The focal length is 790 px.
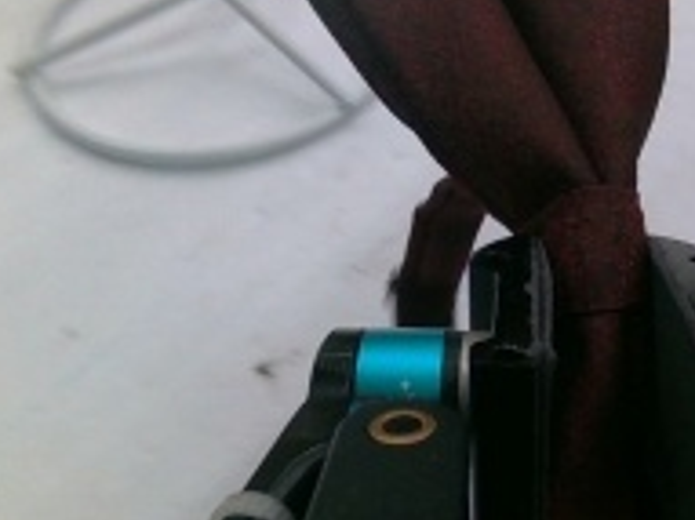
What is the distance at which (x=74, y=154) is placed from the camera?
0.291 meters

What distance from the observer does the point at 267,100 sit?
0.977 ft

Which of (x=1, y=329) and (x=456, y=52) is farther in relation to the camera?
(x=1, y=329)

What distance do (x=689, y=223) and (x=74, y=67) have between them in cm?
23.0

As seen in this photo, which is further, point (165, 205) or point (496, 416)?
point (165, 205)

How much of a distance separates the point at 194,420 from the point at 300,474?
15.4 centimetres

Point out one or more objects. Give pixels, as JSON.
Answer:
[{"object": "dark red bow tie", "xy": [500, 34]}]

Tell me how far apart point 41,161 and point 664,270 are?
242 millimetres

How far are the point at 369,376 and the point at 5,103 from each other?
0.263 metres

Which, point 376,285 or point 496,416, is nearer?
point 496,416

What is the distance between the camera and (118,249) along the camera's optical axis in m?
0.264

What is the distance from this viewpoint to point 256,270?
0.252 meters

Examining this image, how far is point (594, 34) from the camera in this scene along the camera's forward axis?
4.26 inches

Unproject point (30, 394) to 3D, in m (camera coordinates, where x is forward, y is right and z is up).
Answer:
(0.236, -0.083, -0.037)

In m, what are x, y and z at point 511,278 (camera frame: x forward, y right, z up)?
(0.096, 0.020, -0.002)

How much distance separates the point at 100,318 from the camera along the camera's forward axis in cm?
24.8

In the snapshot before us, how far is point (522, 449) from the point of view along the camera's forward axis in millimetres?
78

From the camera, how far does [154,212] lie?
271 mm
